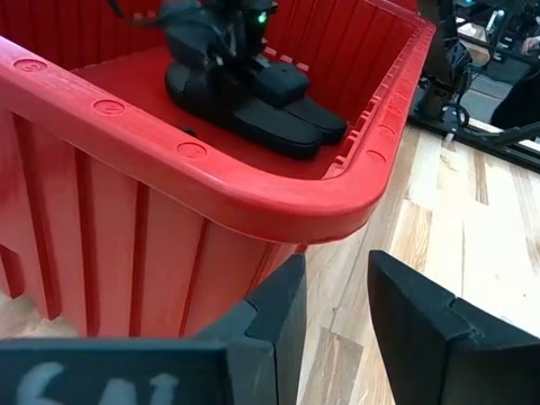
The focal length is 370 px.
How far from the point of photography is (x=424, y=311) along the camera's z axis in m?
0.065

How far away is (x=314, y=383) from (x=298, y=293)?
9.37 inches

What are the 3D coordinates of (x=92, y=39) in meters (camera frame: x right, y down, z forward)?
(-0.239, -0.221, 0.522)

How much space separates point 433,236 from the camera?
1.500 feet

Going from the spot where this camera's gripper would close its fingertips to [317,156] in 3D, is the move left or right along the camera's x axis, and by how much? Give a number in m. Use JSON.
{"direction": "right", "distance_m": 0.049}

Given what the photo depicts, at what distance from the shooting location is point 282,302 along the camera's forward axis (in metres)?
0.072

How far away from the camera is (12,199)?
0.207 metres

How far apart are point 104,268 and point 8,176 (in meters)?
0.065

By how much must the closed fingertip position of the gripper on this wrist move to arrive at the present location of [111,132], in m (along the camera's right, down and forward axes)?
(-0.074, -0.044, 0.019)

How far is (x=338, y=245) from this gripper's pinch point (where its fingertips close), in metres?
0.308

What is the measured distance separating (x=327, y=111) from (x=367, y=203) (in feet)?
1.540

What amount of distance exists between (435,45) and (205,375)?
2.222 feet

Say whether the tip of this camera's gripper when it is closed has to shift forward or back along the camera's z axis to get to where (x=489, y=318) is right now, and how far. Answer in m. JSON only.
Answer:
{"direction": "back", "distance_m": 0.046}

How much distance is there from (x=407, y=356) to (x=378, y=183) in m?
0.080

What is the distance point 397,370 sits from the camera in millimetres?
79

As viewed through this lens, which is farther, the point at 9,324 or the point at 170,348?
the point at 9,324

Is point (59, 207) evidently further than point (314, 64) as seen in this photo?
No

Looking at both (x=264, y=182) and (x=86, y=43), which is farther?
(x=86, y=43)

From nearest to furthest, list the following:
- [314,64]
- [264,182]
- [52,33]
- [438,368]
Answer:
[438,368] < [264,182] < [52,33] < [314,64]

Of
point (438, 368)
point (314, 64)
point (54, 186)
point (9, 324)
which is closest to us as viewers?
point (438, 368)

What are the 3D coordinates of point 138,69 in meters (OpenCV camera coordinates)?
(-0.195, -0.200, 0.570)

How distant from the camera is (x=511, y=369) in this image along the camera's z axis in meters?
0.041

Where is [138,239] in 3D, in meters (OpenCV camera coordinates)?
(-0.063, 0.018, 0.183)

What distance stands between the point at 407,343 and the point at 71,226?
185mm

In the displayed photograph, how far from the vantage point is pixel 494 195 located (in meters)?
0.576

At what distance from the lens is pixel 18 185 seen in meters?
0.195

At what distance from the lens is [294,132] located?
50.7 centimetres
